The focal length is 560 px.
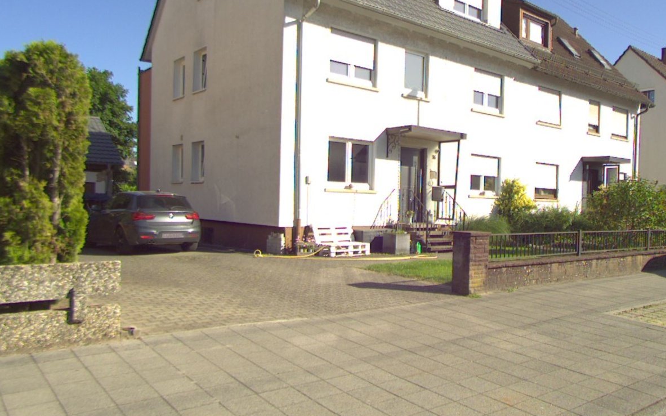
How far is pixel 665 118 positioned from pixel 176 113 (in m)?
27.9

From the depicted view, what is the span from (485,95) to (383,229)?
639 centimetres

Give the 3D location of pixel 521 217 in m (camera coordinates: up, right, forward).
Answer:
(-0.28, 6.03, 17.45)

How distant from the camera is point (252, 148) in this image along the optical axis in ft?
47.2

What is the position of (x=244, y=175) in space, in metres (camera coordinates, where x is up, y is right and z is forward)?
(0.82, -2.30, 14.79)

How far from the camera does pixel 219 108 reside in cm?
1594

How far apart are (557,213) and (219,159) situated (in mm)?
10361

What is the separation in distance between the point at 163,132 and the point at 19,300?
1495 cm

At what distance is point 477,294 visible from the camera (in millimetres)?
8312

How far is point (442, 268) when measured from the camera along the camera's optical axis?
35.0 ft

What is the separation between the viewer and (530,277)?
929cm

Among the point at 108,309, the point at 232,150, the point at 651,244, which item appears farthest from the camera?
the point at 232,150

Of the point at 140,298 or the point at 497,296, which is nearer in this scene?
the point at 140,298

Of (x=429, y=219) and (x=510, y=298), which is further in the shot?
(x=429, y=219)

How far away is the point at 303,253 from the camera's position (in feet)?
42.9

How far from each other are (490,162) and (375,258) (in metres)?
7.49

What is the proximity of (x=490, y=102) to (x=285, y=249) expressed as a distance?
31.5 feet

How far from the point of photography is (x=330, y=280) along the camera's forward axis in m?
9.32

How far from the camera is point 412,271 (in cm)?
1034

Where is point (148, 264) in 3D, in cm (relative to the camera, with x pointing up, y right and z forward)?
(-102, -341, 1070)

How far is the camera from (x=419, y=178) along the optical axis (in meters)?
16.2

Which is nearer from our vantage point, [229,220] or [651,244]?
[651,244]

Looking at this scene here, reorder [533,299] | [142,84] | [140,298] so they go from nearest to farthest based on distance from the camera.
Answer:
[140,298]
[533,299]
[142,84]
